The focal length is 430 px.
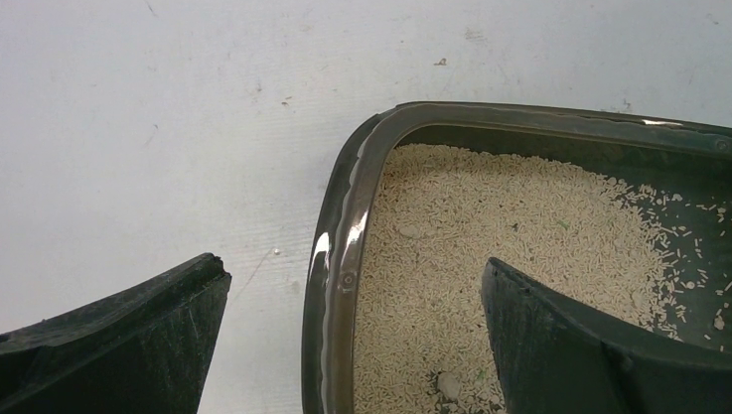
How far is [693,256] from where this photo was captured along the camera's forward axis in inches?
12.89

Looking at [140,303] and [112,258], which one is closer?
[140,303]

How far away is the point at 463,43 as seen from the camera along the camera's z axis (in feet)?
1.240

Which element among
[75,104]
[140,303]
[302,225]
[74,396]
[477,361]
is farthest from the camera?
[75,104]

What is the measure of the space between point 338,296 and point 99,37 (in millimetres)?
351

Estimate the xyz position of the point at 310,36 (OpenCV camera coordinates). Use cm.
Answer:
(-5.0, -15.3, 38.6)

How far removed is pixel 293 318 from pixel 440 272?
0.121 meters

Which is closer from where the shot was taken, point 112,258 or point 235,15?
point 112,258

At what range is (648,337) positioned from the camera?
0.259ft

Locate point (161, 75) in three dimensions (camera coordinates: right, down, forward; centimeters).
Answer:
(-18.4, -11.8, 38.6)

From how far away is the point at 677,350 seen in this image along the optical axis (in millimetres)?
70

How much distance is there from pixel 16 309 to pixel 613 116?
1.575 feet

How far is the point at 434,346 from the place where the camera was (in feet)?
1.065

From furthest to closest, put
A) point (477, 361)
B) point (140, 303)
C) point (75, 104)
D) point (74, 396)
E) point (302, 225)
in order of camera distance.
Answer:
point (75, 104)
point (302, 225)
point (477, 361)
point (140, 303)
point (74, 396)

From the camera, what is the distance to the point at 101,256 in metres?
0.356

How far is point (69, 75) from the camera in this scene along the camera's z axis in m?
0.390

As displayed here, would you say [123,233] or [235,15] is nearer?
[123,233]

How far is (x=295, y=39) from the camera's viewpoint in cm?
38.7

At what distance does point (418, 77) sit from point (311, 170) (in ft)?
0.402

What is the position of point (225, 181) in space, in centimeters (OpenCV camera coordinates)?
(-11.9, -2.2, 36.4)

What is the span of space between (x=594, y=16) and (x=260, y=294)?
1.222ft

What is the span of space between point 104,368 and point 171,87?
1.159 ft

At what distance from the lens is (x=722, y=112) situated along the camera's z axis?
0.354 meters
